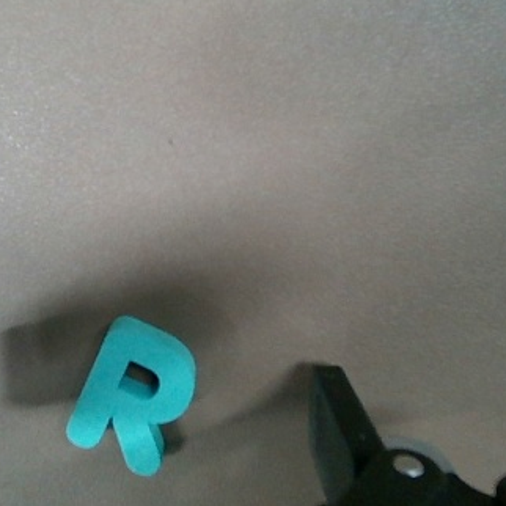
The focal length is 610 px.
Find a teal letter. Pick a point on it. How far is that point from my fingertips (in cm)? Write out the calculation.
Where the fingertips would meet: pixel (142, 397), depth ≈ 16.4 cm
Teal letter: pixel (115, 396), depth ≈ 14.7 cm
Ahead = object depth − fingertip depth = 14.7 − 16.4 = -1.7 cm
Right of the fingertips ≈ -0.5 cm
Down from the fingertips ≈ -0.7 cm
Straight-line distance = √(ahead² + right² + down²) = √((-1.7)² + (-0.5)² + (-0.7)²) = 1.9 cm
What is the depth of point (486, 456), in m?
0.147
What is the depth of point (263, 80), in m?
0.142
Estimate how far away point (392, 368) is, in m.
0.147
